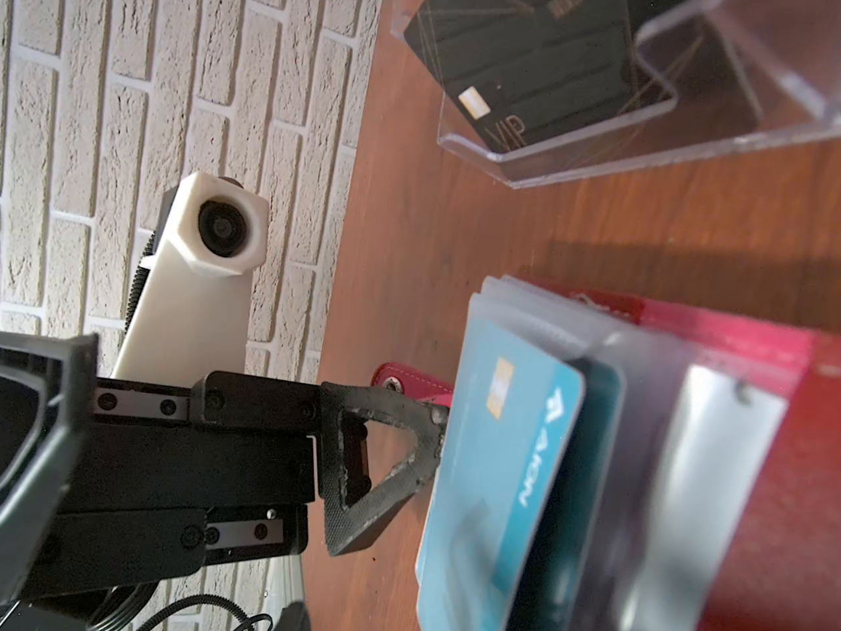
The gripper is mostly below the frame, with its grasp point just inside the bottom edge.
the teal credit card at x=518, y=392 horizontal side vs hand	Right.
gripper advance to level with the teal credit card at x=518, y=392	0.009 metres.
